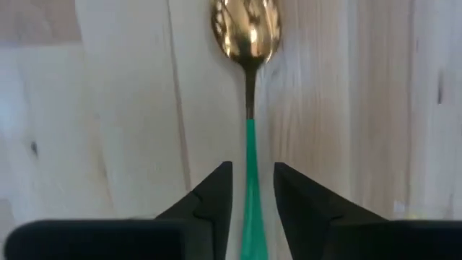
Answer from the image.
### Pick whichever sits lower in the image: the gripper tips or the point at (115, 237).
the point at (115, 237)

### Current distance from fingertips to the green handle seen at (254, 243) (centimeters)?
5.2 centimeters

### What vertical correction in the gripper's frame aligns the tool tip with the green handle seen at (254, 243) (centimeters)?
5.1 centimeters down

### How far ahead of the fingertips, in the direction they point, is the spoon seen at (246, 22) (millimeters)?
26 millimeters

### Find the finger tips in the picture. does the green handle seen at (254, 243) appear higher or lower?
lower

